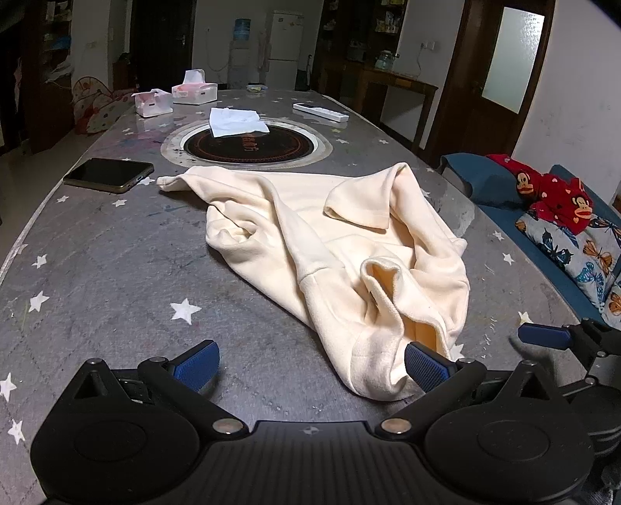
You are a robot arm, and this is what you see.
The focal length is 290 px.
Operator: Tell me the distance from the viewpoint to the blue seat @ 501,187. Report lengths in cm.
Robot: Around 110 cm.
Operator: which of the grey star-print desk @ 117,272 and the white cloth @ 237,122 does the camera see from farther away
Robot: The more distant is the white cloth.
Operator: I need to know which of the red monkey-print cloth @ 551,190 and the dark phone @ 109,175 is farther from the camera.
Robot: the red monkey-print cloth
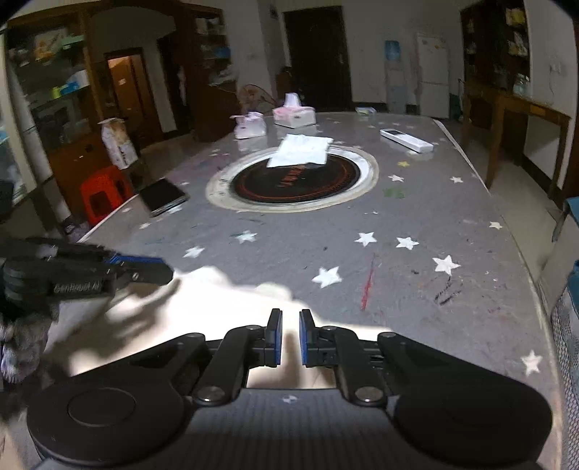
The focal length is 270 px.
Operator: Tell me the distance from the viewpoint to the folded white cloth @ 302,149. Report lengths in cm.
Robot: Around 55 cm.
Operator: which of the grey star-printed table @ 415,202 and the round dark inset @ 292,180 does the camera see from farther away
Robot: The more distant is the round dark inset.
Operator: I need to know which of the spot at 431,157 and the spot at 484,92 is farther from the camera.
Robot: the spot at 484,92
